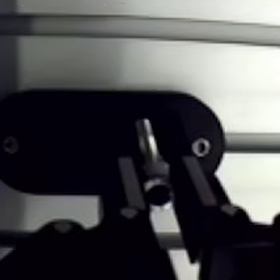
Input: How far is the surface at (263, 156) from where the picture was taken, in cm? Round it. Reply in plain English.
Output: The surface at (263, 156) sits 24 cm from the camera.
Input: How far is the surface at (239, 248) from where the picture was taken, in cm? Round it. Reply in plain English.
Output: The surface at (239, 248) sits 12 cm from the camera.
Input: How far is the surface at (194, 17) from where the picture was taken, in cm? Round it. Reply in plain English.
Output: The surface at (194, 17) sits 21 cm from the camera.
